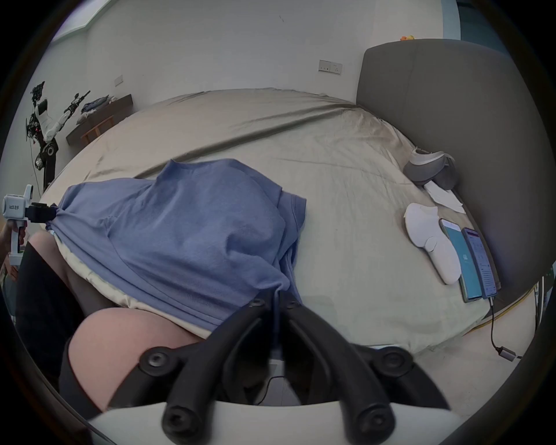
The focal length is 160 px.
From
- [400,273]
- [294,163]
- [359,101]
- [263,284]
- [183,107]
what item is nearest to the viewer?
[263,284]

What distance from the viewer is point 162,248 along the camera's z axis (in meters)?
0.136

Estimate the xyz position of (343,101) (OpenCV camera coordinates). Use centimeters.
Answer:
(47.1, -87.5, 91.7)

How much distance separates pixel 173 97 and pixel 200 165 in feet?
5.210

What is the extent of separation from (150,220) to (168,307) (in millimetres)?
109

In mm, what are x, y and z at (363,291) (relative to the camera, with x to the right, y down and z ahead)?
(86, 69, 143)

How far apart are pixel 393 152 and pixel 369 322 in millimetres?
438

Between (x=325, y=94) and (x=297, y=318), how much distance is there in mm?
1428

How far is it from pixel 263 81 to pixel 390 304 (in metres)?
1.495

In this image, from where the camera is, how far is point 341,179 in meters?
0.246

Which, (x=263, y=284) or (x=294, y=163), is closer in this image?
(x=263, y=284)

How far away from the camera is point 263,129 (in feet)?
1.166

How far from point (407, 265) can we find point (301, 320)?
178 millimetres

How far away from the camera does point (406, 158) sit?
0.348 m

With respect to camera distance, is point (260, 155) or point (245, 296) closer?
point (245, 296)

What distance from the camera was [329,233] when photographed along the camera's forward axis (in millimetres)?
184

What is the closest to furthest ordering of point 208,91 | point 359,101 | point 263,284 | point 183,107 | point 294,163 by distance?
1. point 263,284
2. point 294,163
3. point 183,107
4. point 359,101
5. point 208,91

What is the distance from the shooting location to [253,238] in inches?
5.74

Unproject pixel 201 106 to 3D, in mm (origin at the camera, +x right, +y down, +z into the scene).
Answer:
(-374, -565, 612)

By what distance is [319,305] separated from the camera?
13.5 cm

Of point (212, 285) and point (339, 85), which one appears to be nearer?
point (212, 285)

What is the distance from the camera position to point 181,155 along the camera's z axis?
10.56 inches

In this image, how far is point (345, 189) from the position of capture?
0.233m
